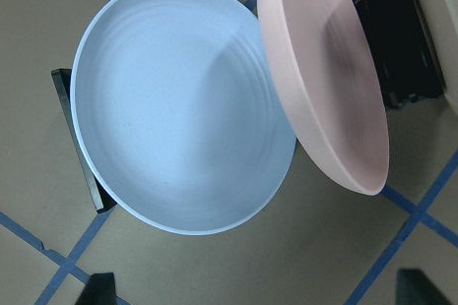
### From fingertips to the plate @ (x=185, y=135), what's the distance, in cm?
Roughly 22.9 cm

